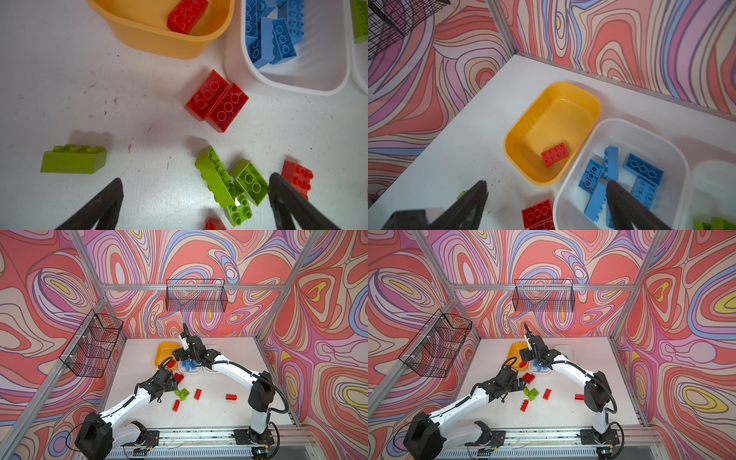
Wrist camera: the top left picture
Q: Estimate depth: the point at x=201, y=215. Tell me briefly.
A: About 182 mm.
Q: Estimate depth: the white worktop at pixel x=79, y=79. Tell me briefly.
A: About 172 mm.
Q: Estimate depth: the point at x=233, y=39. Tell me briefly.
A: About 170 mm.
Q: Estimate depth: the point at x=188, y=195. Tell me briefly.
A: About 181 mm.
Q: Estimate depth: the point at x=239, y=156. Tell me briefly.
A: About 201 mm.
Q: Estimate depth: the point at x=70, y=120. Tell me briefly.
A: About 165 mm.
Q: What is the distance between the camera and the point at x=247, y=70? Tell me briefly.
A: Maybe 156 mm.
